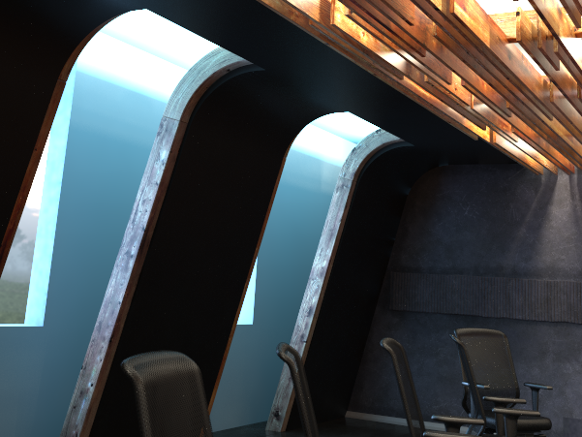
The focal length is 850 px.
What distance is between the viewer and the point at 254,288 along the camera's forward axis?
992cm

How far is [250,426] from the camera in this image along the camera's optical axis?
9722 millimetres

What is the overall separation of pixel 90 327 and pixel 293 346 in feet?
8.93

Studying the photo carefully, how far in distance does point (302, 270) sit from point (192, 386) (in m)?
7.87

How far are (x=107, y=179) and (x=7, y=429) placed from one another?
83.9 inches

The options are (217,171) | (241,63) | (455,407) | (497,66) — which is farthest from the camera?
(455,407)

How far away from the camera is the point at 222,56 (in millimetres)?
6359

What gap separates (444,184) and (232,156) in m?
4.17

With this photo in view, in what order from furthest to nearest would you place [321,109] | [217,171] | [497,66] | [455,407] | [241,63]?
[455,407]
[321,109]
[217,171]
[241,63]
[497,66]

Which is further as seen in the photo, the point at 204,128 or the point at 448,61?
the point at 204,128

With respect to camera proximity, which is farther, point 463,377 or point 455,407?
point 455,407

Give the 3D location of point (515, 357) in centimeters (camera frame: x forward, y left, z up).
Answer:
(1007, -254, -153)

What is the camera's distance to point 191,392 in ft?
9.89

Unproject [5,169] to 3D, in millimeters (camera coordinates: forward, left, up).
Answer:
(5133, 1720, 295)

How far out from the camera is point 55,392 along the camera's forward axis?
7.14 metres

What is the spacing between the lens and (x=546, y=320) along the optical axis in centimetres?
992

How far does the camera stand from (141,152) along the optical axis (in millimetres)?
7988

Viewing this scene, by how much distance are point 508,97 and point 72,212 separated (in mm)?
3664

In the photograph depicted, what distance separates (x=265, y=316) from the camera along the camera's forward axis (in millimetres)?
10156

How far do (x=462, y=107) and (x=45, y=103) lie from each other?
321 cm

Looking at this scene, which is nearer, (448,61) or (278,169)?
(448,61)

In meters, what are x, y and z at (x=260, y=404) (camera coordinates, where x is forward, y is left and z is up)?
(10.09, 0.34, -2.04)

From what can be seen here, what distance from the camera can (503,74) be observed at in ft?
18.3
